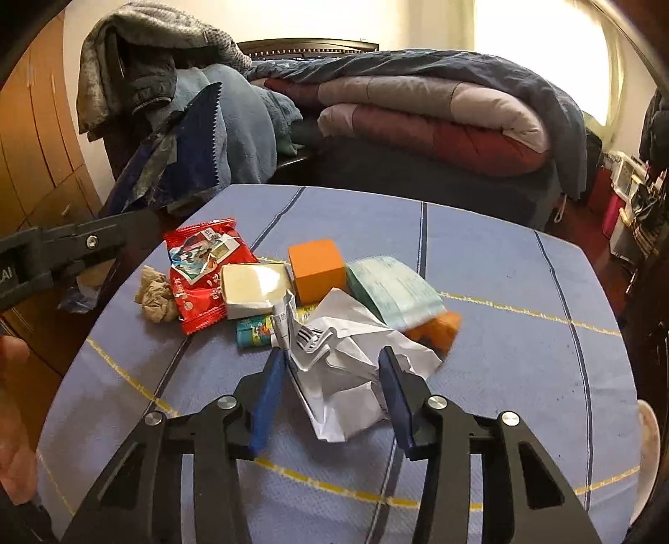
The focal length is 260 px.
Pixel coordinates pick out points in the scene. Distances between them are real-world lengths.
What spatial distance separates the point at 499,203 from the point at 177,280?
47.4 centimetres

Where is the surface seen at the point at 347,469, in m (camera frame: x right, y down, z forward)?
(0.010, 0.100, 0.116)

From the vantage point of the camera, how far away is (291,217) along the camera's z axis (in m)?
0.290

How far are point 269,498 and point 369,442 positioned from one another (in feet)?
0.220

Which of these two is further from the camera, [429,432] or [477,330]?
[477,330]

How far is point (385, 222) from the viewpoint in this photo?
27.3cm

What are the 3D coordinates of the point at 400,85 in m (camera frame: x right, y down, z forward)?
(0.143, -0.405, 0.384)

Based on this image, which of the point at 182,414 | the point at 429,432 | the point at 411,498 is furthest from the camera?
the point at 182,414

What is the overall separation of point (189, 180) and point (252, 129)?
18.61 inches

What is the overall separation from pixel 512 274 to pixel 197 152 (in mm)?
280

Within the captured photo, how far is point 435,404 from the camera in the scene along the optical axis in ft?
0.231

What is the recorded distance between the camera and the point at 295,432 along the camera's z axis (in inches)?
5.20

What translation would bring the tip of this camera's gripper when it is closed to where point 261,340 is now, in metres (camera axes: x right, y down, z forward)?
(-0.048, 0.000, 0.040)

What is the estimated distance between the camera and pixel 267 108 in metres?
0.495

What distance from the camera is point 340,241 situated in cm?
25.2

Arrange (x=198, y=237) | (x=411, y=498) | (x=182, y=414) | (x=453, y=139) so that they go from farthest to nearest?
(x=453, y=139)
(x=198, y=237)
(x=182, y=414)
(x=411, y=498)

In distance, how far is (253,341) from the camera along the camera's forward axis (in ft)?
0.556

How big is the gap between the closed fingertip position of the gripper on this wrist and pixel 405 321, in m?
0.047

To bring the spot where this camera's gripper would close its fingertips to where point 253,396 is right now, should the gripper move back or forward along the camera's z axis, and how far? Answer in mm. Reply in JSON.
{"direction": "back", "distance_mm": 50}

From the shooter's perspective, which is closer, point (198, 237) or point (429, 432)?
point (429, 432)

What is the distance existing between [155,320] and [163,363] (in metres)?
0.036

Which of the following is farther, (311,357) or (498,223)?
(498,223)

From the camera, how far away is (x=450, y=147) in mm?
370

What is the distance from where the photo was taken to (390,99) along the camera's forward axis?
0.420m

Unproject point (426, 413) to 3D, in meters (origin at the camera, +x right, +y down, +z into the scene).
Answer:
(0.031, 0.040, 0.070)

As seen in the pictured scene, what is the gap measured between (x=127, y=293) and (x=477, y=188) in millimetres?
544

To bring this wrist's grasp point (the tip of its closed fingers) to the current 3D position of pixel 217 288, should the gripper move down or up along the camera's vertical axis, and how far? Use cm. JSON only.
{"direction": "up", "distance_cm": 3.6}
